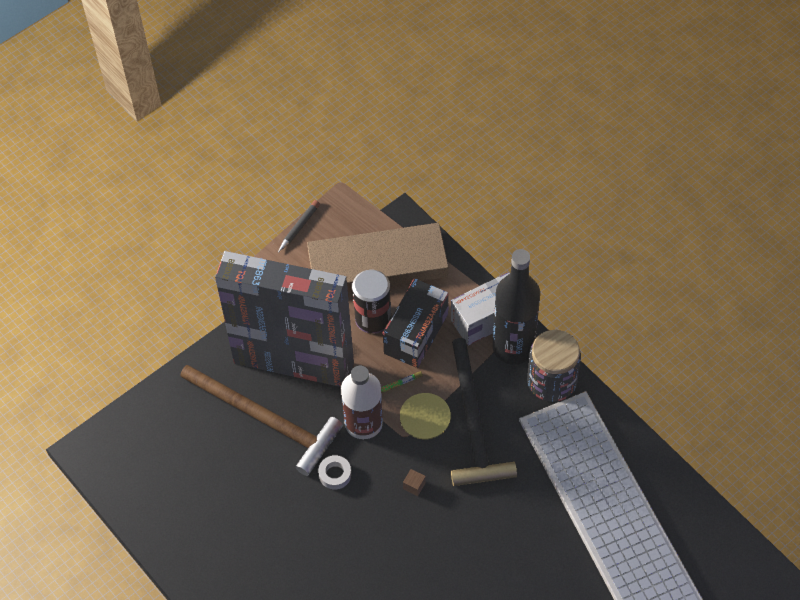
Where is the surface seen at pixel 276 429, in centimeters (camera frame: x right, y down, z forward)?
(-21.5, 22.6, 287.6)

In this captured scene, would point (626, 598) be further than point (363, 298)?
No

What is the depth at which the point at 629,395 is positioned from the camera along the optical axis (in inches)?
152.25

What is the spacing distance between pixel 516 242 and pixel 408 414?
1271 mm

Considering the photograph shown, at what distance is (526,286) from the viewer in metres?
2.76

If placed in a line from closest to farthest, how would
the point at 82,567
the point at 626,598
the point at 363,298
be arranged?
1. the point at 626,598
2. the point at 363,298
3. the point at 82,567

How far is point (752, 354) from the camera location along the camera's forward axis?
154.21 inches

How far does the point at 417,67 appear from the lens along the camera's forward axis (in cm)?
437.8

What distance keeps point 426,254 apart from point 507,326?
0.878 feet

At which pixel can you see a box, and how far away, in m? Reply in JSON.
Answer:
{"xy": [415, 323], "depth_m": 2.906}

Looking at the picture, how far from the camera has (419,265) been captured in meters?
3.02

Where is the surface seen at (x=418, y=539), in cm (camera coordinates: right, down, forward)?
(3.1, 40.4, 278.2)

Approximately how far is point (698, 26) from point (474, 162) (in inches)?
29.63

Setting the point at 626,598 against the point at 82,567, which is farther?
the point at 82,567

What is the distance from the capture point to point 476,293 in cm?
294.1

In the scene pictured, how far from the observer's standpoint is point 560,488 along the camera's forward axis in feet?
9.22

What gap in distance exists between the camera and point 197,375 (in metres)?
2.92

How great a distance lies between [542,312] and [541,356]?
116.6 centimetres
